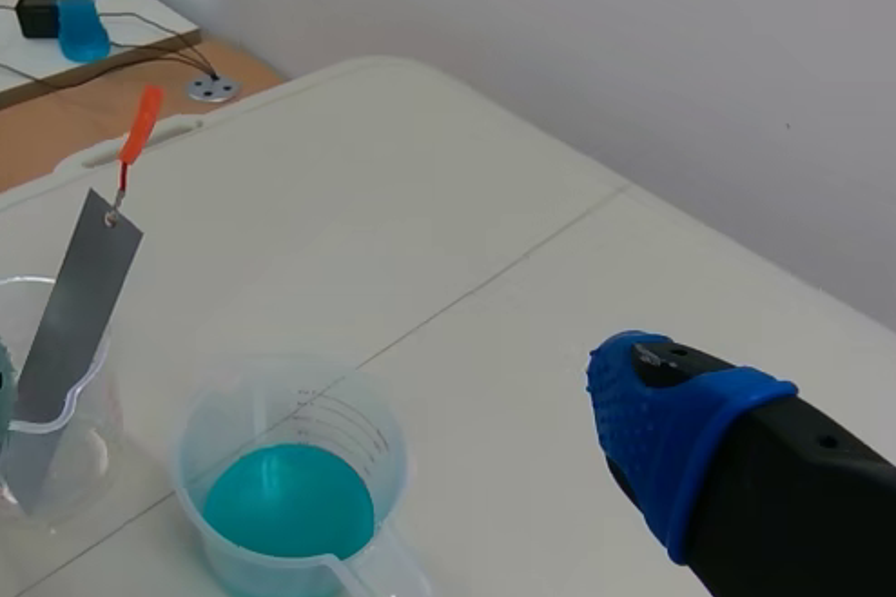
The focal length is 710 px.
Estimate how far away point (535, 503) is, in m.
0.39
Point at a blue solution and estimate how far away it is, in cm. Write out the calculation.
Pixel: (84, 39)
Edges: (58, 28), (104, 28)
Apparent size = 104 - 58 = 46 px
True size: about 6.0 cm
Distance from the camera = focal length * true size / apparent size = 710 * 6.0 / 46 = 92.6 cm
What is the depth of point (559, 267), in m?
0.51
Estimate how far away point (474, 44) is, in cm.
77.4
